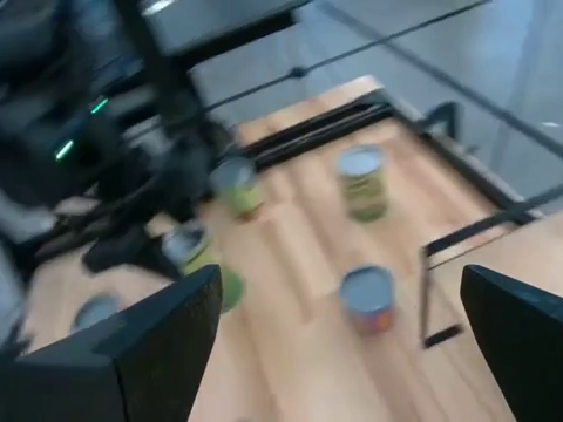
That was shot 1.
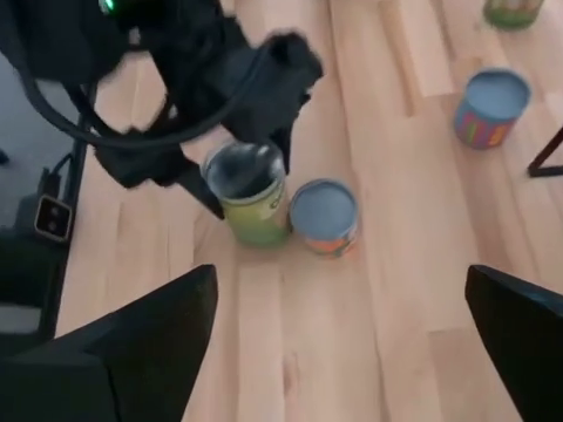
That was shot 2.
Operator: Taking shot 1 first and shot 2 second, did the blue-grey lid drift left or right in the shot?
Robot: right
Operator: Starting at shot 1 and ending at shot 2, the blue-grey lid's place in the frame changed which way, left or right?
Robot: right
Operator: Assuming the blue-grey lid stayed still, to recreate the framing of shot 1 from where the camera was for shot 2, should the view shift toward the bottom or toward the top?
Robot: toward the top
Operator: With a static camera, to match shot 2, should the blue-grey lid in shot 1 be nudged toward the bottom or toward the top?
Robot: toward the top
